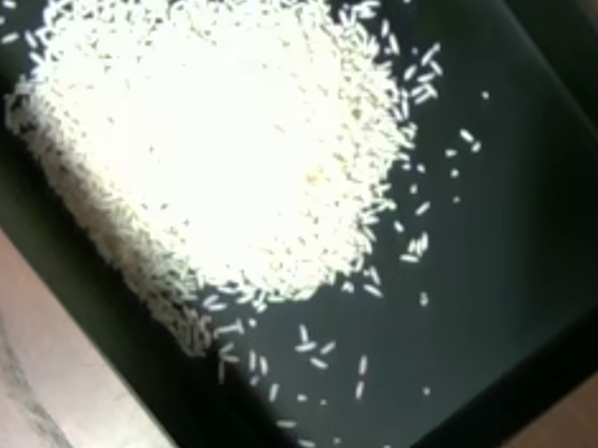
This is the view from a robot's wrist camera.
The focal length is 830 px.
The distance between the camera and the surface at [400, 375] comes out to 296 mm.
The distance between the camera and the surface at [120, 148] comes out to 311 mm.
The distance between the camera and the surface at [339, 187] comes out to 301 mm.
